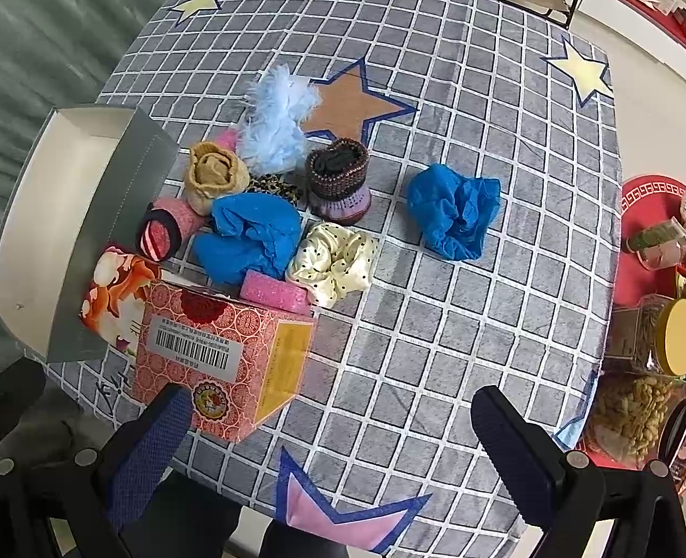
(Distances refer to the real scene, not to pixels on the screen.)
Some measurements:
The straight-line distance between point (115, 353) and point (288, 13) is 0.515 m.
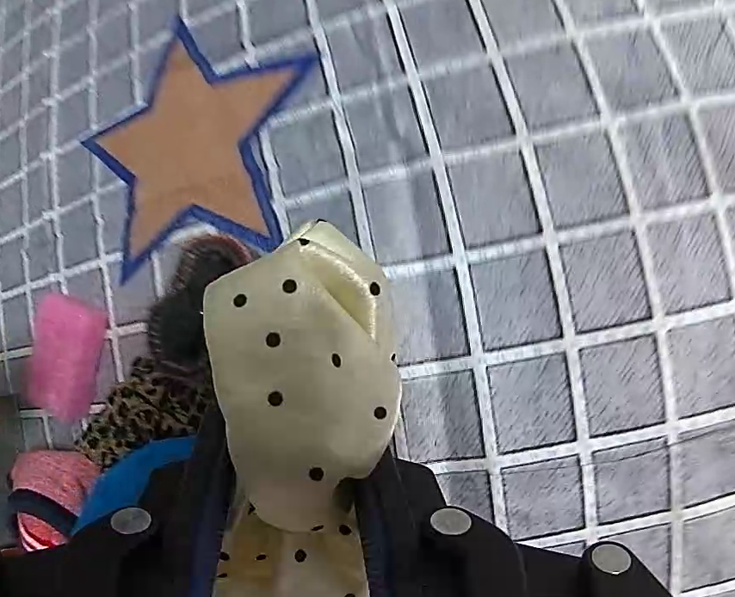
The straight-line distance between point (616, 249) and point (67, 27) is 0.371 m.
